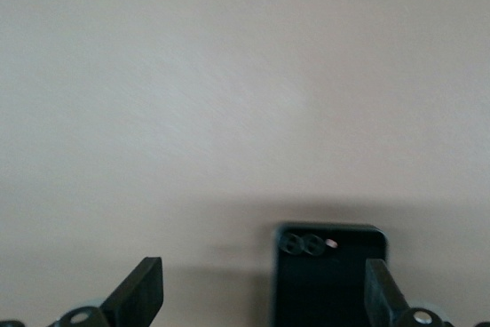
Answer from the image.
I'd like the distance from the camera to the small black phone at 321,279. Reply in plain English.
Estimated at 0.200m.
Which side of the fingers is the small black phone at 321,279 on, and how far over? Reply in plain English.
About 0.031m to the right.
